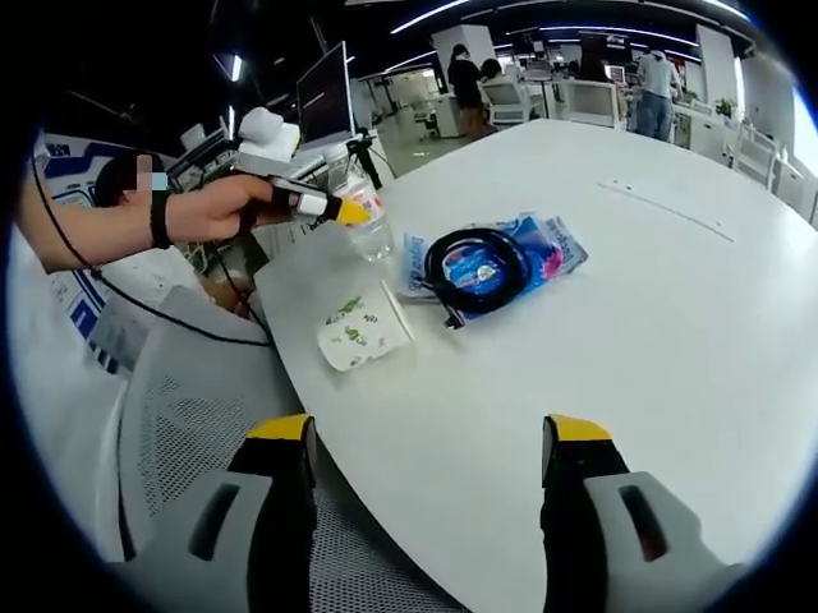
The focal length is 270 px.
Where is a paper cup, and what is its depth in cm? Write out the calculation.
Location: (367, 326)
Opposite edges: (347, 299), (374, 357)
Size in pixels = sqrt((374 - 347)**2 + (357 - 299)**2) = 64 px
Actual size ~ 5.9 cm
Distance from the camera = focal length * actual size / size in pixels = 270 * 5.9 / 64 = 24.9 cm
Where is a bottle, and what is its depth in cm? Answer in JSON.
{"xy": [348, 179], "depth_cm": 30.4}
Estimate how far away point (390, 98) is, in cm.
397.8
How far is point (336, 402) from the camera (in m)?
0.239
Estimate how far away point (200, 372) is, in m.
0.191
